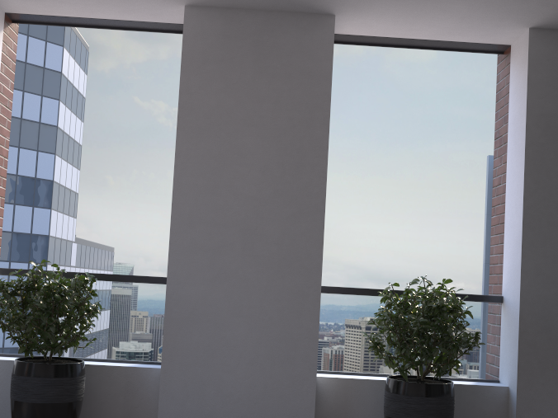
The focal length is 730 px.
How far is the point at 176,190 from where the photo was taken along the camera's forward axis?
15.6 feet

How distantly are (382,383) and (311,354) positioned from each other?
0.55 m

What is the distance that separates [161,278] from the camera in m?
5.03

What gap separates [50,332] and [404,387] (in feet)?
7.11

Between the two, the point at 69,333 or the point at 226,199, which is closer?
the point at 69,333

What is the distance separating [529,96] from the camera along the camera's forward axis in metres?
4.90

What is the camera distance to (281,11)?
4.90m

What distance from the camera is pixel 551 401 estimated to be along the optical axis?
15.4 feet

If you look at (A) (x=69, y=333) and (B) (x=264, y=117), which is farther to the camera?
(B) (x=264, y=117)

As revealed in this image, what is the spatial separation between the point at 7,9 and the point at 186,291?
236 cm

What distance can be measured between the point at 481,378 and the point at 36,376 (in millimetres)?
2944

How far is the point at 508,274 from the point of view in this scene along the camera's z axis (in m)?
5.00

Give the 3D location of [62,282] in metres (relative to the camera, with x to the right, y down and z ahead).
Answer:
(-1.29, 0.44, 4.34)

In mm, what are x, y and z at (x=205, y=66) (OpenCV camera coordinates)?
(-481, -938, 4860)

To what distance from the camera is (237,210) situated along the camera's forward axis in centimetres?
477

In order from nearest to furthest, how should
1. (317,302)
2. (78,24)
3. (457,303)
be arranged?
1. (457,303)
2. (317,302)
3. (78,24)

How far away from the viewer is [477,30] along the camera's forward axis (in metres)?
5.06

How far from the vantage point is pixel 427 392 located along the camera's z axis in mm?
4369

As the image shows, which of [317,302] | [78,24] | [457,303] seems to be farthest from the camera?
[78,24]

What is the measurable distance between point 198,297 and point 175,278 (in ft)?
0.63

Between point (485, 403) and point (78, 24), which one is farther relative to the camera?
point (78, 24)

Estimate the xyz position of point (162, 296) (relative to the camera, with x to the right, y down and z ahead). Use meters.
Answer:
(-0.81, 0.60, 5.03)

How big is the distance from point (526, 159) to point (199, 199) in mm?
2170
